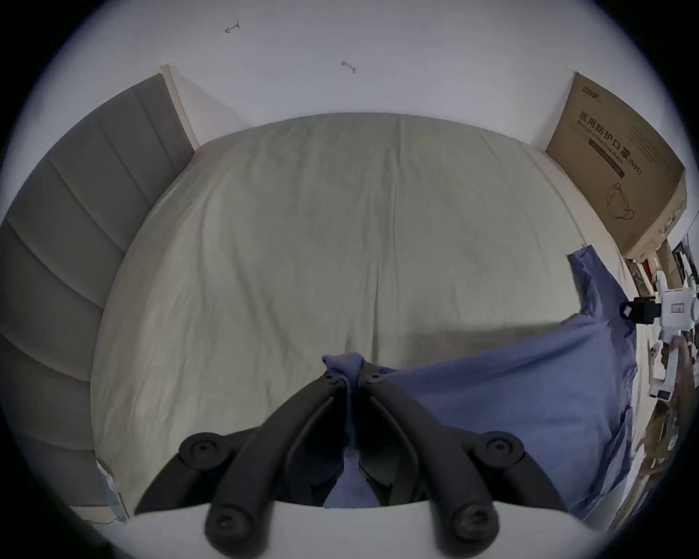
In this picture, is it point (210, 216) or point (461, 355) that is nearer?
point (461, 355)

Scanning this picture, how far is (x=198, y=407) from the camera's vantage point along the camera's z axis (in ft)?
0.54

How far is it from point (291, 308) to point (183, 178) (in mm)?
544

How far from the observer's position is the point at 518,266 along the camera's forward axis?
23.8 centimetres

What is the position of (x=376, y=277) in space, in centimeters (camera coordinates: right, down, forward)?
(3.1, -0.3, 23.6)

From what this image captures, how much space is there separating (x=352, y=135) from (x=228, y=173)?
11.91 inches

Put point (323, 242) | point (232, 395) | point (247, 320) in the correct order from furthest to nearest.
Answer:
1. point (323, 242)
2. point (247, 320)
3. point (232, 395)

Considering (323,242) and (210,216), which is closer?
(323,242)

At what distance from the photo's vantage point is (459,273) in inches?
9.28

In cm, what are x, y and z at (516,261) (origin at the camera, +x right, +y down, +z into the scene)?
(24.7, -2.9, 24.3)

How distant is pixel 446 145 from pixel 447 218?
287 millimetres

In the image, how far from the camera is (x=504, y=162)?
1.276 feet

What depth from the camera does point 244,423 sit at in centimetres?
16.2

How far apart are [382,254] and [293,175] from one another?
0.23 m

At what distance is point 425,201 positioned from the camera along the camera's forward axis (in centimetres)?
29.7

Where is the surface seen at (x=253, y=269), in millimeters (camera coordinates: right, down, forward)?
(-122, -15, 247)

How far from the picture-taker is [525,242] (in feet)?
0.85

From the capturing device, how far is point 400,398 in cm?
7.4

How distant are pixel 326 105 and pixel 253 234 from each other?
1.864ft

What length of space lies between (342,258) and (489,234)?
0.23m

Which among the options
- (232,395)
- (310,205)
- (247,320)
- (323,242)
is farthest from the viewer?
(310,205)

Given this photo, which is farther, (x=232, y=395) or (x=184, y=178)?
(x=184, y=178)

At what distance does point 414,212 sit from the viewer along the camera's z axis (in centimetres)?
28.5
